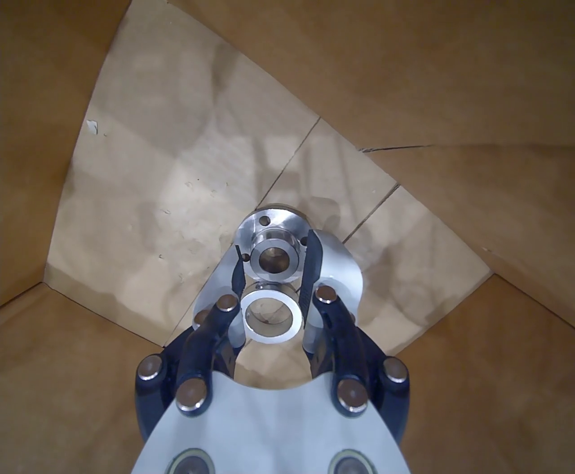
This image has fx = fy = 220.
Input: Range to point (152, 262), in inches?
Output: 6.6 in
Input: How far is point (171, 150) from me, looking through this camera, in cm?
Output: 14.2 cm
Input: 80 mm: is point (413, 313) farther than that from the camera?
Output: Yes
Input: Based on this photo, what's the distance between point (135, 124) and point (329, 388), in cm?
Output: 17.5 cm
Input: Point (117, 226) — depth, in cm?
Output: 15.9 cm
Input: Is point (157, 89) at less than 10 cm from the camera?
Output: No
